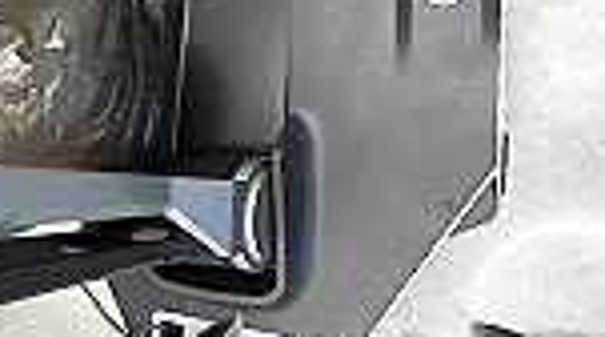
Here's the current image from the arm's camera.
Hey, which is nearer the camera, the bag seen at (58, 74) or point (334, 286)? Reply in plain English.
The bag seen at (58, 74), I think.
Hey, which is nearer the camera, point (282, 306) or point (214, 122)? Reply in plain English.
Point (282, 306), I think.
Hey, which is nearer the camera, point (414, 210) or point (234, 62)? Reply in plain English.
Point (414, 210), I think.
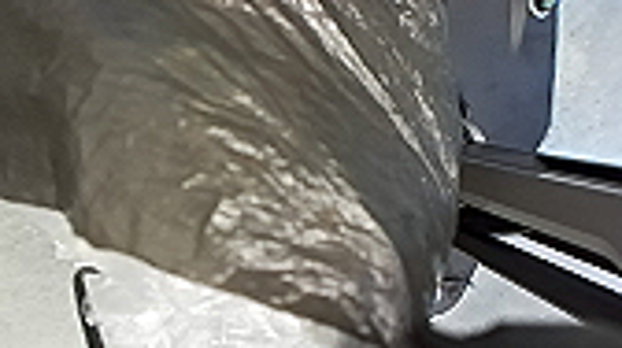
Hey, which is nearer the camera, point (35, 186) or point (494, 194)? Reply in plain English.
Point (35, 186), I think.
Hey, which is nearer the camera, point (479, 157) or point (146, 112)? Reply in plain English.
Point (146, 112), I think.
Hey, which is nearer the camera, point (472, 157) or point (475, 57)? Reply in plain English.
Point (472, 157), I think.
